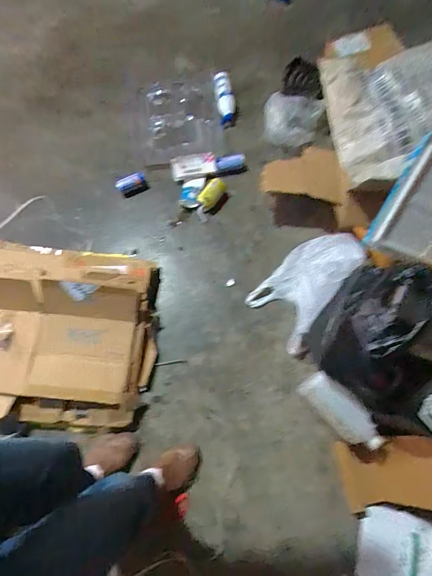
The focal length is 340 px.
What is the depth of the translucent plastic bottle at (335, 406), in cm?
90.4
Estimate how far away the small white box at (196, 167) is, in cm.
126.3
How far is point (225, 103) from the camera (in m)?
1.274
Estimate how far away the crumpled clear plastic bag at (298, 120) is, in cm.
121.9
